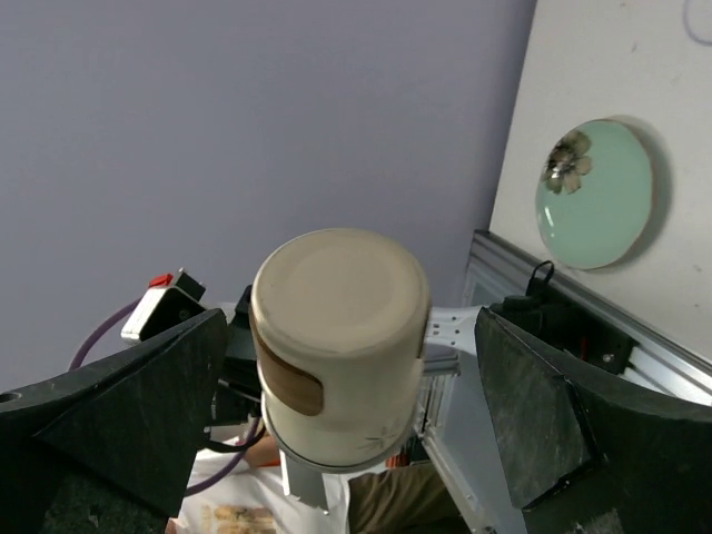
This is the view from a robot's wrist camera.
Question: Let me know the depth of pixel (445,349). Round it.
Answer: approximately 0.93 m

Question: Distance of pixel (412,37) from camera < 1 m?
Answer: yes

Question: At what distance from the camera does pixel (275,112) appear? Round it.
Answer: approximately 0.69 m

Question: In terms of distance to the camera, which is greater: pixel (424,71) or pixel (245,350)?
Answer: pixel (424,71)

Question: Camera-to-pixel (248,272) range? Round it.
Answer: approximately 0.77 m

